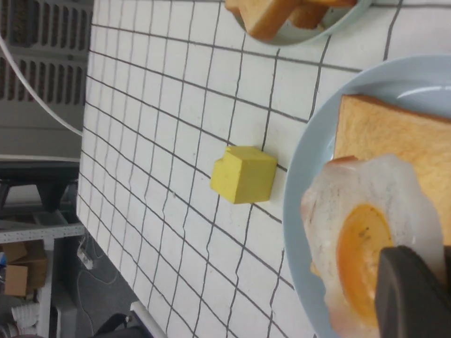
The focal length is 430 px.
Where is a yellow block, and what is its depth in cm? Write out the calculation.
Location: (246, 167)
Endpoints: (213, 168), (272, 181)
Size in pixels = sqrt((272 - 213)^2 + (181 - 168)^2) = 60 px
Real size ≈ 4.7 cm
Depth = focal length * real size / size in pixels = 430 * 4.7 / 60 = 33.7 cm
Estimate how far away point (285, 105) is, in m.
0.317
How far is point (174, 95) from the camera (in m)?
0.457
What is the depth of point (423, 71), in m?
0.219
